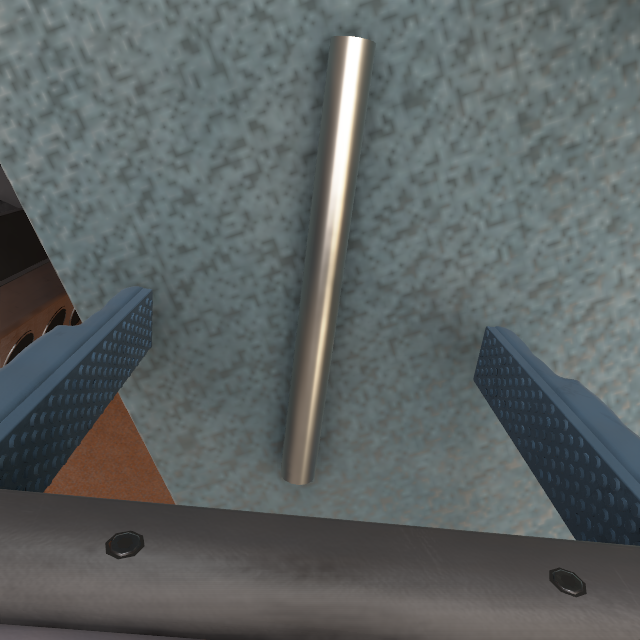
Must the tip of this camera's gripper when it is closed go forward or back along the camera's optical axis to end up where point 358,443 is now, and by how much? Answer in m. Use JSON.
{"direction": "forward", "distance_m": 0.040}

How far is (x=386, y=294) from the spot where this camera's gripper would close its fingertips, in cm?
3.7

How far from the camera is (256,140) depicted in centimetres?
20.2

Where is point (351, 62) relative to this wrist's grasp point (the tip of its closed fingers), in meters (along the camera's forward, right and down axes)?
(-0.029, 0.011, -0.093)

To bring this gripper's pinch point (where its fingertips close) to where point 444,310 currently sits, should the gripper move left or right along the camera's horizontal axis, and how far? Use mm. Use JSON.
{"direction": "right", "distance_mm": 54}

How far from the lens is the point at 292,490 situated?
257mm

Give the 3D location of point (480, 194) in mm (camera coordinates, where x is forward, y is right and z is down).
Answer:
(210, 64, -50)

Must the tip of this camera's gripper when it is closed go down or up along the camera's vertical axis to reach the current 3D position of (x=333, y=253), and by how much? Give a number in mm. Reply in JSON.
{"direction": "up", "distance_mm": 32}

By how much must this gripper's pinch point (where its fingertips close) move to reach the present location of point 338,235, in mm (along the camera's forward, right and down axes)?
(-8, 8, -38)

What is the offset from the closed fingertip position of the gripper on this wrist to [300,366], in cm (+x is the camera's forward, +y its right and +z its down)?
(1.1, -0.7, 1.3)

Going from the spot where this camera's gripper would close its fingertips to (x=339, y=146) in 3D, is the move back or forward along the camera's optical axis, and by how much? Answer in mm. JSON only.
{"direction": "back", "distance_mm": 20}

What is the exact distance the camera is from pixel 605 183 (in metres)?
0.209

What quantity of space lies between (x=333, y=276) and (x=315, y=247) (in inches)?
0.52

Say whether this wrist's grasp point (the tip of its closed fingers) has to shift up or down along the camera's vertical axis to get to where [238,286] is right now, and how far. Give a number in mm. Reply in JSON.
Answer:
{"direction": "up", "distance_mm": 20}

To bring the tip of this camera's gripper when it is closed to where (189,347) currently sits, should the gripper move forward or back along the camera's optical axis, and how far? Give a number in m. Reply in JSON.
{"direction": "forward", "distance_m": 0.023}

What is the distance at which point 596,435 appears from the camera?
133 millimetres

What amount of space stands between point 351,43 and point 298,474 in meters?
0.173

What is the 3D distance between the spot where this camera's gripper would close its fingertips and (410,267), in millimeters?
49

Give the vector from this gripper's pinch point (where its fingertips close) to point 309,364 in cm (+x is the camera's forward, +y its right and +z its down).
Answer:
(0.9, -0.4, 1.2)
